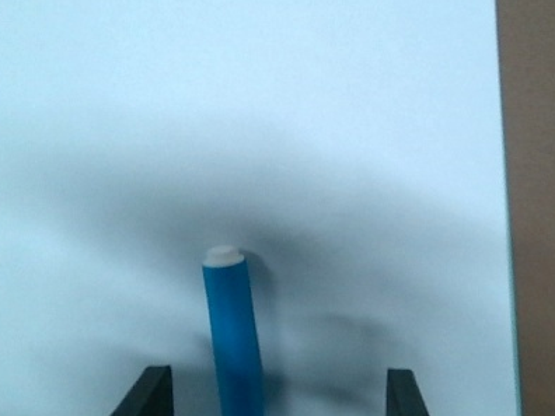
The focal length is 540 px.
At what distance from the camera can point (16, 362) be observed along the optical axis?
217mm

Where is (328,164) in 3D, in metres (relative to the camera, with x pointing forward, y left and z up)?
(0.203, -0.019, 0.016)

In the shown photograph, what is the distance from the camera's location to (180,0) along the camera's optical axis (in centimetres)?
19.9

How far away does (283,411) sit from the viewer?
21.4 cm

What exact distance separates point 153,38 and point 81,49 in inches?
1.05

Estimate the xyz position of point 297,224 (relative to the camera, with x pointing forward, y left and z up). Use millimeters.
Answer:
(206, -8, -6)

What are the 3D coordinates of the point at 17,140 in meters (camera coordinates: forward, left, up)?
(0.208, 0.096, 0.025)

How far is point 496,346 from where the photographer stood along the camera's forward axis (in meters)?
0.207

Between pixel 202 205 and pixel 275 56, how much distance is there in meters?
0.062

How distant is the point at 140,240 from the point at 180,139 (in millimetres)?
41

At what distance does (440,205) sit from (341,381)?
0.259 feet

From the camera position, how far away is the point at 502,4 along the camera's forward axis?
194 mm

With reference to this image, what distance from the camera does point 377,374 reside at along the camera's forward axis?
21.1cm

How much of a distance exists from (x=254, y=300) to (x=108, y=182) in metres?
0.070

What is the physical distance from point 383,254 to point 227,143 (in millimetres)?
72

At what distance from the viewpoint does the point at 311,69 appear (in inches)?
7.85

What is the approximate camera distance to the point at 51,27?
20.3cm

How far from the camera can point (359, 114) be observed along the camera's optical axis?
20.0 centimetres
